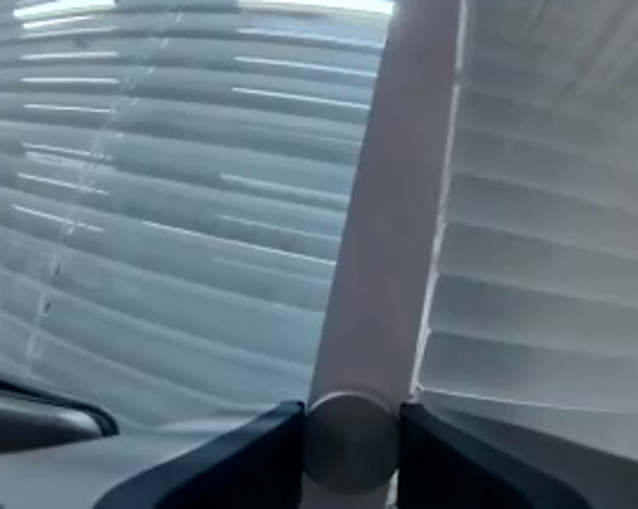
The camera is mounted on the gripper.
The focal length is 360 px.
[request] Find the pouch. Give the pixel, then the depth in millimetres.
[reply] I don't see the pouch anywhere in the frame.
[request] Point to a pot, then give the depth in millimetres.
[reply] I don't see a pot.
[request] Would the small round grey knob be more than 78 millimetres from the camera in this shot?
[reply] Yes.
